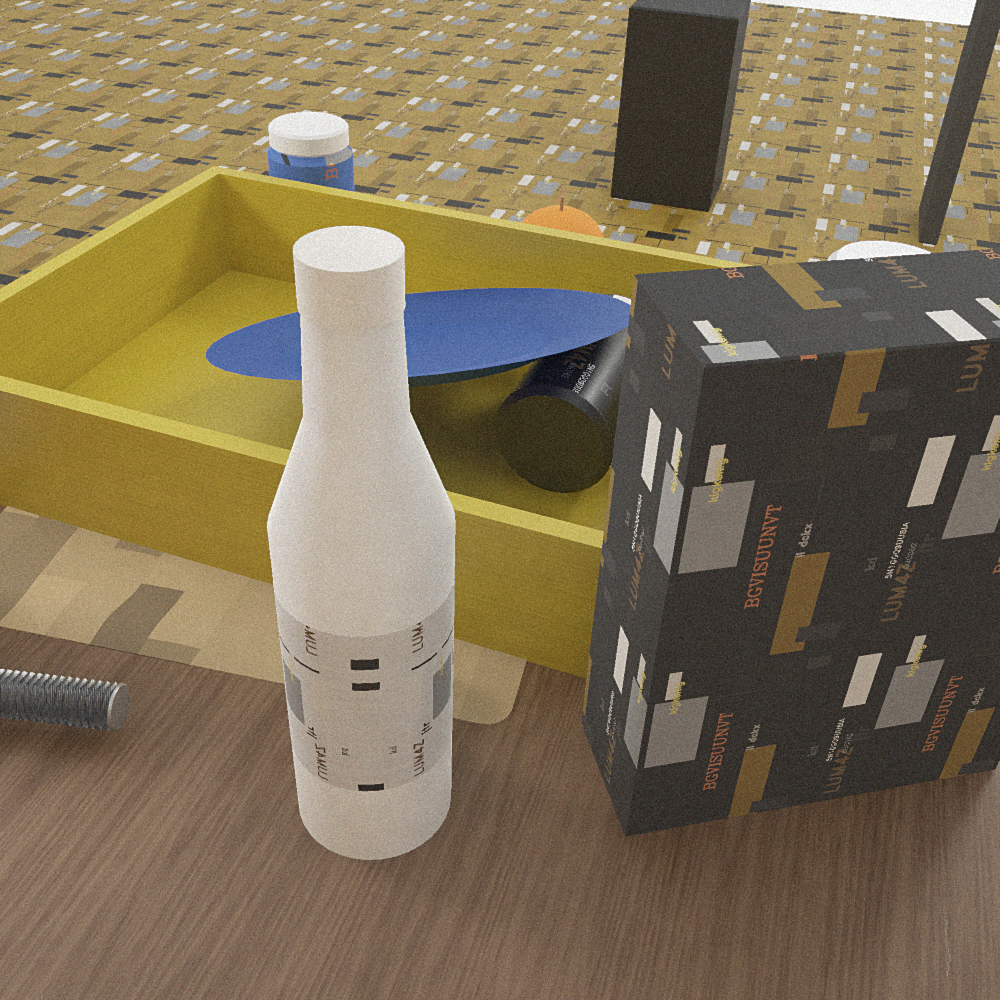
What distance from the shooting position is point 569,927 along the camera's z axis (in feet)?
1.29

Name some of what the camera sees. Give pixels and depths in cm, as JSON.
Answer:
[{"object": "plate", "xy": [447, 333], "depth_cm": 64.0}, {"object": "box", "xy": [800, 538], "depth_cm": 34.9}]

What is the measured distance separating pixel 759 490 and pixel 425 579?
10.6cm

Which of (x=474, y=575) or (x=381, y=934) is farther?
(x=474, y=575)

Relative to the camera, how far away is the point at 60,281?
0.64 meters

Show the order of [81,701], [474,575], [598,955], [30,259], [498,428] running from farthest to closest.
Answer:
[30,259], [498,428], [474,575], [81,701], [598,955]

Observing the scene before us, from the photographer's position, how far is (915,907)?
1.329ft

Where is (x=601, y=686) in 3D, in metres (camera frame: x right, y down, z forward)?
(0.040, 0.073, 0.433)

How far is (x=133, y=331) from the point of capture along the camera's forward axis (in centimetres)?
71.5

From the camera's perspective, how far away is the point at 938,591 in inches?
14.98

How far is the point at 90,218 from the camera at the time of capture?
255.3 cm

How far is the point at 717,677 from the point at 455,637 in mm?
159

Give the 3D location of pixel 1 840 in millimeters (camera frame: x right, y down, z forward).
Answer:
(-187, 128, 414)

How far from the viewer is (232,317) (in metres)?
0.75

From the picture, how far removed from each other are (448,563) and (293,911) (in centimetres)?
14.6

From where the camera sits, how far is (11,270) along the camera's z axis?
2.32 m

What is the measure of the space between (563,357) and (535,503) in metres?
0.08

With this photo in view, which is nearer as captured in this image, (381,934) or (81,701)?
(381,934)
